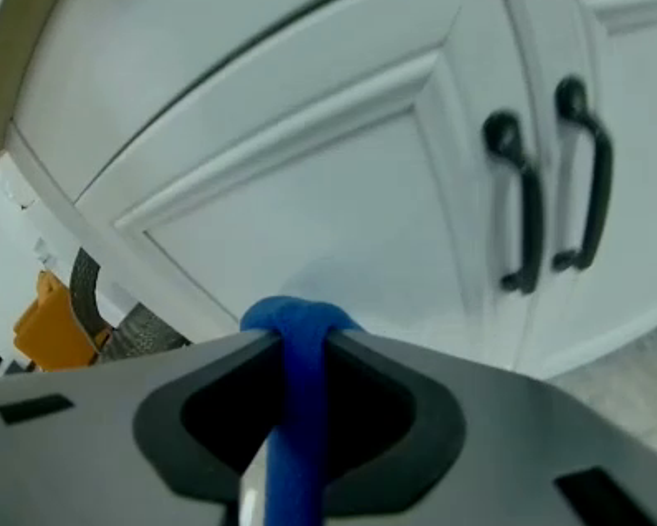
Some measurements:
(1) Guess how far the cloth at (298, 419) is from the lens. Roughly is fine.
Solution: 0.11 m
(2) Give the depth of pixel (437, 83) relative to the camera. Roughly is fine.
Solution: 0.08 m
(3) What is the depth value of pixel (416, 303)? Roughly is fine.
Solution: 0.19 m
